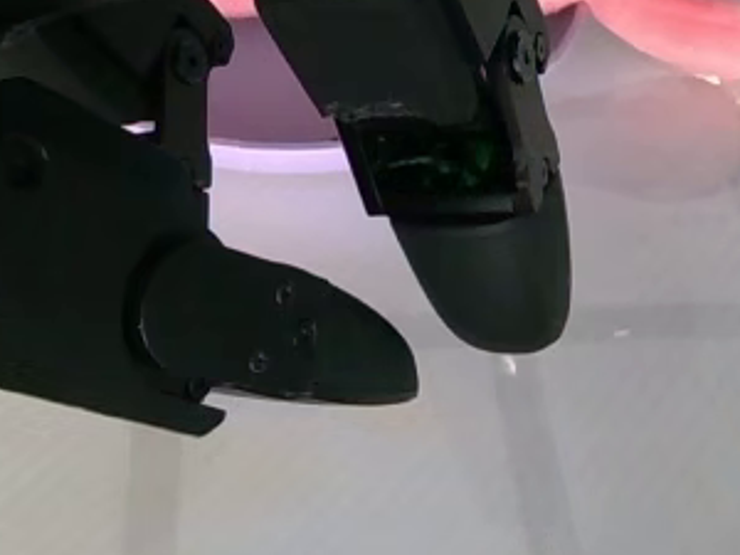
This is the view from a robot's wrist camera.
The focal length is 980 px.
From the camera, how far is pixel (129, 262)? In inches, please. 4.1 in
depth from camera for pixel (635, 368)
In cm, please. 26.4 cm
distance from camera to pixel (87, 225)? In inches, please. 4.0 in
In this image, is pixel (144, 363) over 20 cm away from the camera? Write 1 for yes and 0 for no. 0
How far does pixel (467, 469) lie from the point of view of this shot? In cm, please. 24.4 cm
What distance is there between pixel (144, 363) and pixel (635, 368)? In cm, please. 18.5 cm
